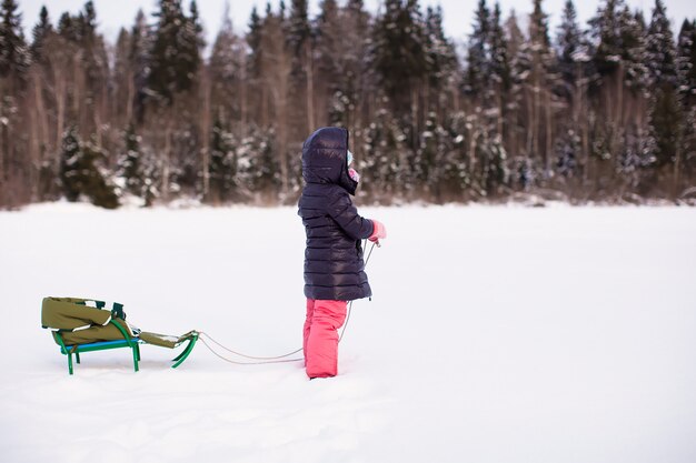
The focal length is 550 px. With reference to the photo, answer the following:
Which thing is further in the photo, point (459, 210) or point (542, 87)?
point (542, 87)

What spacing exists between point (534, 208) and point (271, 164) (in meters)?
13.1

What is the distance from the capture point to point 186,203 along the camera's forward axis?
2500 centimetres

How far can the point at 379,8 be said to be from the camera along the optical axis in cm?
3553

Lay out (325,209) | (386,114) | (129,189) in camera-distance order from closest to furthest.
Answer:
(325,209) < (129,189) < (386,114)

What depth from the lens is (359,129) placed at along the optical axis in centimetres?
2903

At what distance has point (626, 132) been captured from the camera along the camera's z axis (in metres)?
29.2

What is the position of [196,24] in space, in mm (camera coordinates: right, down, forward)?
(-10371, -14132, 37344)

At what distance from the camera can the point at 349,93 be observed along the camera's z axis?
104ft

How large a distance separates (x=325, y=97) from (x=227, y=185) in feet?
28.2

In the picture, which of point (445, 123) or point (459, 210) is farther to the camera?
point (445, 123)

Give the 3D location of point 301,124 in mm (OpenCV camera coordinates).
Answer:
(-2566, -5936, 30391)

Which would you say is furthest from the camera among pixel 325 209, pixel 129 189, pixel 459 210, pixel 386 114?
pixel 386 114

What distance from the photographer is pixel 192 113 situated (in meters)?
31.2

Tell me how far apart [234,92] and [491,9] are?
735 inches

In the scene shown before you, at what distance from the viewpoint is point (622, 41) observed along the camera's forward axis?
114 feet

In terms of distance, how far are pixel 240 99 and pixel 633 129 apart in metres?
22.9

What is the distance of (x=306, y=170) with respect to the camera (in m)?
3.28

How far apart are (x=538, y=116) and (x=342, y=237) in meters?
34.0

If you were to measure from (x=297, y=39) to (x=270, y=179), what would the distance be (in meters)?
13.6

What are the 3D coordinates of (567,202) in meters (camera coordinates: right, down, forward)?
(9.43, -1.24, 23.47)

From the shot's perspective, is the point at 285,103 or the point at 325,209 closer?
the point at 325,209

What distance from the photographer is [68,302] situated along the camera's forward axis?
3.17m
